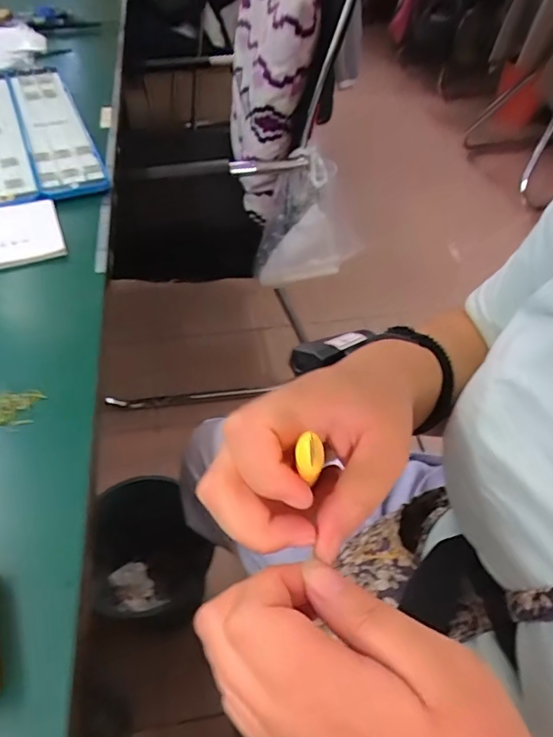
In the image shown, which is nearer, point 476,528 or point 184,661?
point 476,528

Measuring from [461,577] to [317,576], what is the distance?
0.192 metres

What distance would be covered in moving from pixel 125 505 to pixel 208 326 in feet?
2.083

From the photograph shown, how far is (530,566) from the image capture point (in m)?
0.235

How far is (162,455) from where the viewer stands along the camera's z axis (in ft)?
3.838

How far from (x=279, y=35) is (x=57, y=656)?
79.4 cm

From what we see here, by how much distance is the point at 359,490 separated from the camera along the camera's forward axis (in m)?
0.203

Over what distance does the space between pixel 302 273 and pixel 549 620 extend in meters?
0.847

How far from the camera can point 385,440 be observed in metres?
0.217

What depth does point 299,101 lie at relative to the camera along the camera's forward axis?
779 millimetres

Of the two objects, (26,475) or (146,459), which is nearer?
(26,475)

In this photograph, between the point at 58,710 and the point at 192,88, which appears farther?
the point at 192,88

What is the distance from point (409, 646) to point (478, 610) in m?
0.186

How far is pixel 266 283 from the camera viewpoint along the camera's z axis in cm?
100.8

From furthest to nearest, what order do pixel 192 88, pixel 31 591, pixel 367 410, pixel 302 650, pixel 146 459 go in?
pixel 192 88 > pixel 146 459 > pixel 31 591 > pixel 367 410 > pixel 302 650

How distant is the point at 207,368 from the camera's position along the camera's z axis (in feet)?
4.636

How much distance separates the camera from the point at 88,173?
656 millimetres

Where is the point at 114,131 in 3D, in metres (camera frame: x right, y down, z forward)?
(-0.236, -0.344, 0.730)

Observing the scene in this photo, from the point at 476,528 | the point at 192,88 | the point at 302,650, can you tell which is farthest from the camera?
the point at 192,88

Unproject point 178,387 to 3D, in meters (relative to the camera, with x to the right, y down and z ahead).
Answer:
(-0.273, 0.052, 1.404)

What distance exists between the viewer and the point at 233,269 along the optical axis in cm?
100.4

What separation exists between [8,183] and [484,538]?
663 mm

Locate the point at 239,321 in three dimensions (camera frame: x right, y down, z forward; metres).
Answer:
(-0.101, -0.130, 1.382)
